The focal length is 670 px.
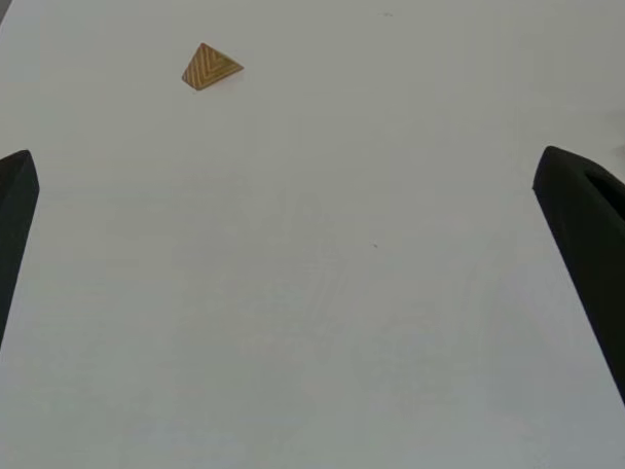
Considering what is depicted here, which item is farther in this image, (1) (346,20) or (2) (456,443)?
(1) (346,20)

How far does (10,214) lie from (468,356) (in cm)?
30.5

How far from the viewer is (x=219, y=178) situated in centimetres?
46.0

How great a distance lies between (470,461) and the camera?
13.08 inches

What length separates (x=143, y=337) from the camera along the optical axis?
0.373m

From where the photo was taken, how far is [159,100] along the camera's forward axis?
20.41 inches

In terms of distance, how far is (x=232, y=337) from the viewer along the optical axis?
375 millimetres

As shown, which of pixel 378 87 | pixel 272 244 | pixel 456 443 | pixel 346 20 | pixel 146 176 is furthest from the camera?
pixel 346 20

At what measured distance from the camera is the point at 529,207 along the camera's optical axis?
0.445 meters

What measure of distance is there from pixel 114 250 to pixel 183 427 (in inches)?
5.17

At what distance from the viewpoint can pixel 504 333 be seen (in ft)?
1.247

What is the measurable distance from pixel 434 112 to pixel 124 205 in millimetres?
241

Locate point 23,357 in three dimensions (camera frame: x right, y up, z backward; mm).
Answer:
(-163, -69, -361)

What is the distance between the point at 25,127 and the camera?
49.5cm

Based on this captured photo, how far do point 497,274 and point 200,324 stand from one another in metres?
0.177

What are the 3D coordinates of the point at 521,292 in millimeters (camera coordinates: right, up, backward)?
(119, -33, -399)

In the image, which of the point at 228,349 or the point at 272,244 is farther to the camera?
the point at 272,244

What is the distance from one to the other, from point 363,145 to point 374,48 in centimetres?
12.7

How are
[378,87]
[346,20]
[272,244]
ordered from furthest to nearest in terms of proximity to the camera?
[346,20] → [378,87] → [272,244]

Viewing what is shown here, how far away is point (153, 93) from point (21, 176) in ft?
1.433

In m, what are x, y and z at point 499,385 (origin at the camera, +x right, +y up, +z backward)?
(0.095, -0.078, -0.360)

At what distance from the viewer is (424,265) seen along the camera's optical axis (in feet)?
1.351

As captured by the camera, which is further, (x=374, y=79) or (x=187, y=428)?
(x=374, y=79)
